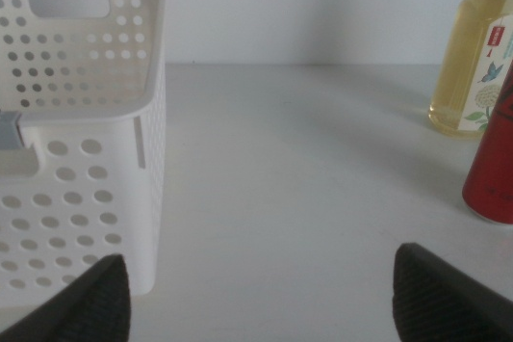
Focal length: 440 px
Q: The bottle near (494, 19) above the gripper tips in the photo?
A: Yes.
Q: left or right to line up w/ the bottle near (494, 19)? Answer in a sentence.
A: To line up with the bottle near (494, 19), the gripper must shift right.
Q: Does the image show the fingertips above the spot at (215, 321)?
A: Yes.
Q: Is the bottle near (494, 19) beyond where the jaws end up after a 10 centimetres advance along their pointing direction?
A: Yes
